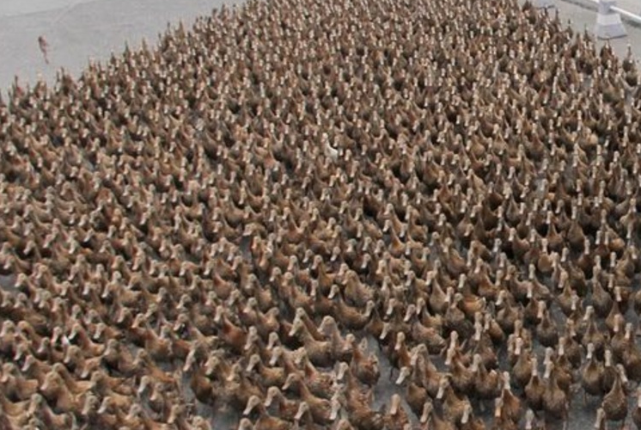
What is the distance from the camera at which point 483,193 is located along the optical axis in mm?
8590

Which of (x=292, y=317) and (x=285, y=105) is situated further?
(x=285, y=105)

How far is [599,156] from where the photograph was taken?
28.7ft

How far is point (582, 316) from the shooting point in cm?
696

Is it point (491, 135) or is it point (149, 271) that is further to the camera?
point (491, 135)

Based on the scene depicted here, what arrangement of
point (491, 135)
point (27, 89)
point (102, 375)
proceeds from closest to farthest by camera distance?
1. point (102, 375)
2. point (491, 135)
3. point (27, 89)

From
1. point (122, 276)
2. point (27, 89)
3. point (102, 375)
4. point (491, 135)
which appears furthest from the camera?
point (27, 89)

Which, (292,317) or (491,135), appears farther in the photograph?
(491,135)

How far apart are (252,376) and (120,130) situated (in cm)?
497

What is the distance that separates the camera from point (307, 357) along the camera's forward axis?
6716 millimetres

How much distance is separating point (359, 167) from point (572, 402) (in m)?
3.45

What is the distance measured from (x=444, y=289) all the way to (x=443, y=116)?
3.23m

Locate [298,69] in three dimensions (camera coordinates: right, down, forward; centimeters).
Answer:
(-24, -157, 1192)

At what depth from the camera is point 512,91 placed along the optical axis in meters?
10.6

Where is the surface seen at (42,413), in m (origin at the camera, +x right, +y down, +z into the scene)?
(-1.59, 1.13, 6.36)

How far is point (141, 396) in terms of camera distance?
6796 millimetres

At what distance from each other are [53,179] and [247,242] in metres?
2.13

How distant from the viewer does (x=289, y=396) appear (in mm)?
6608

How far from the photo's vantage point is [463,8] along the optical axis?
44.7 ft

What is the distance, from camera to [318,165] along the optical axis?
30.7 feet

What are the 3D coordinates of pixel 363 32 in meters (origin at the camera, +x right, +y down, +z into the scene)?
(0.51, -2.15, 13.02)

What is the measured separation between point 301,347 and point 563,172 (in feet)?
9.92

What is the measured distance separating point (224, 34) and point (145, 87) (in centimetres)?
214
